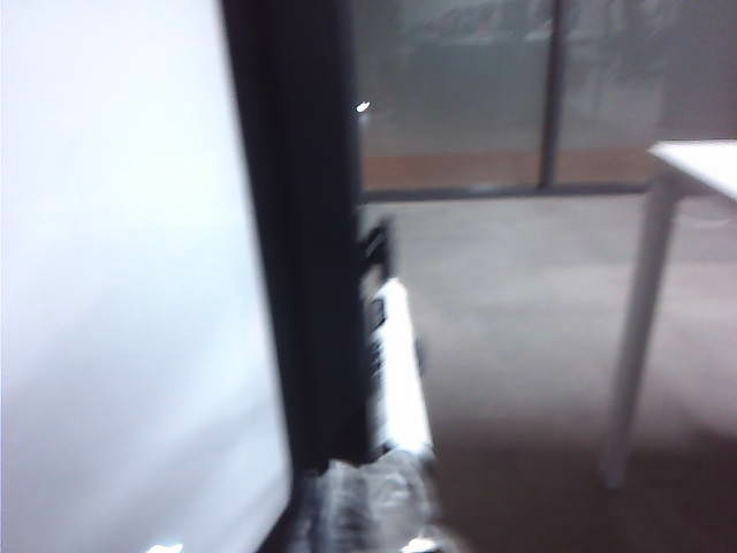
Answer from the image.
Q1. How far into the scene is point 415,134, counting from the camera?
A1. 2.73 m

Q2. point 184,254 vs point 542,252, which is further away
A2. point 542,252

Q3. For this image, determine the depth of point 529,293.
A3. 1.96 m

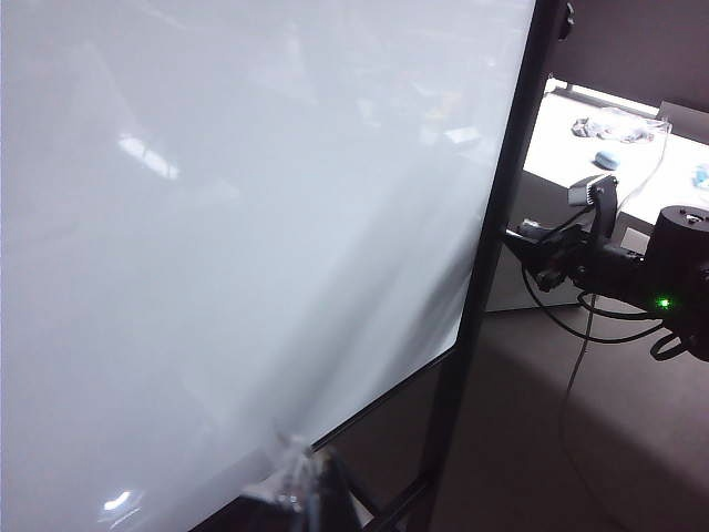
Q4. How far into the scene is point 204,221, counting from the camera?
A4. 0.34 m

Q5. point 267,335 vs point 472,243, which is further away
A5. point 472,243

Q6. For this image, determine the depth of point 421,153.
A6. 0.47 m

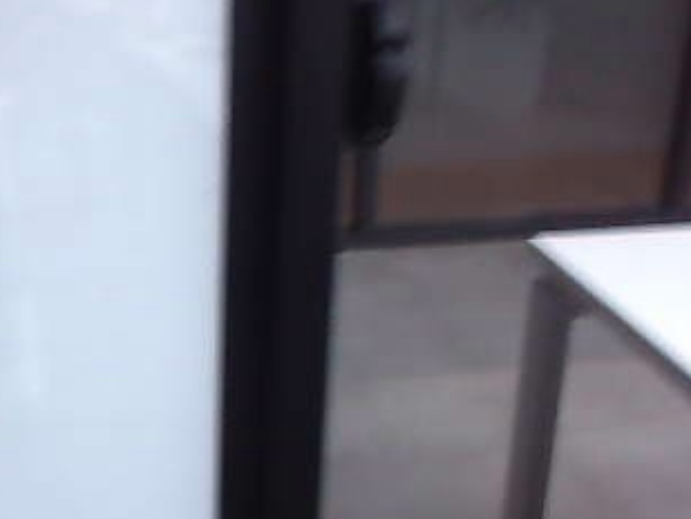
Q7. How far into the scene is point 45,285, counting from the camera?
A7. 0.33 m

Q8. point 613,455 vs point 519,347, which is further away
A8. point 519,347

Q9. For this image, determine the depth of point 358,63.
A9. 0.32 m

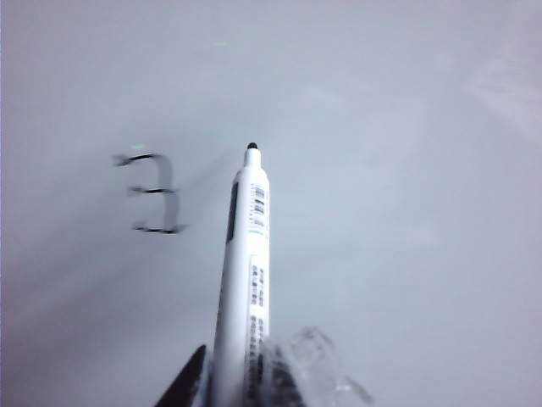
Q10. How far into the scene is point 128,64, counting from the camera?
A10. 0.23 m

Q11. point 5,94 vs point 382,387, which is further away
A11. point 382,387

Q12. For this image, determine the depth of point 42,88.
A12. 0.25 m

